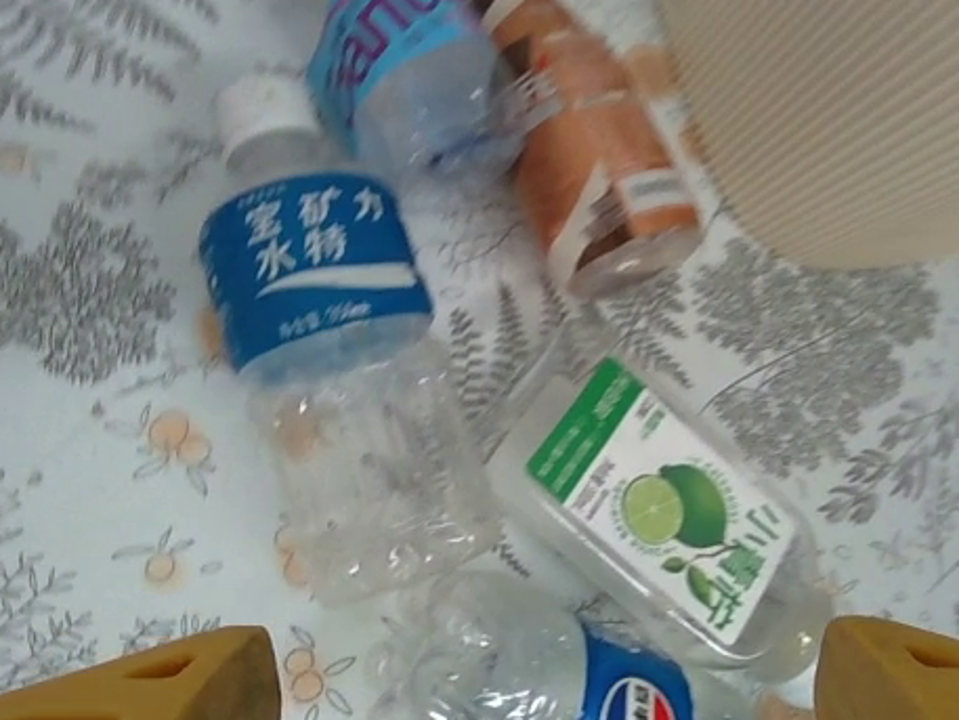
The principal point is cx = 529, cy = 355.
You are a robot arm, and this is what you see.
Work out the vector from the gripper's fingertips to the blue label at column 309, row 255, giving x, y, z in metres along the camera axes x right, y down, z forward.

(-0.063, -0.063, 0.136)

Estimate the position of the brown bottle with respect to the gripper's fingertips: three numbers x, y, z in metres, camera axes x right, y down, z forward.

(0.024, -0.086, 0.184)

